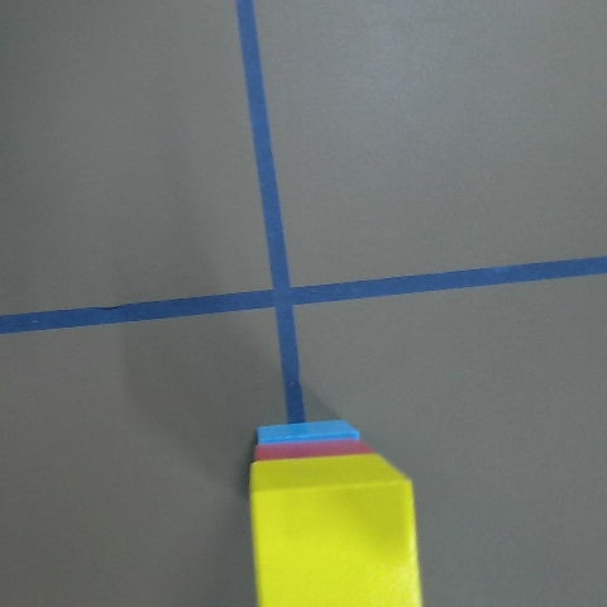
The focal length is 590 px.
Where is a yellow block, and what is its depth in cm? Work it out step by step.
Position in the image: (334, 524)
Opposite edges: (253, 538), (416, 528)
Apparent size = sqrt((416 - 253)^2 + (538 - 528)^2) = 163 px
Actual size ≈ 5.4 cm
Distance = focal length * actual size / apparent size = 590 * 5.4 / 163 = 19.5 cm
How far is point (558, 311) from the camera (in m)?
0.336
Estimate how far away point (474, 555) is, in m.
0.325
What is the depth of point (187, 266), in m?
0.328
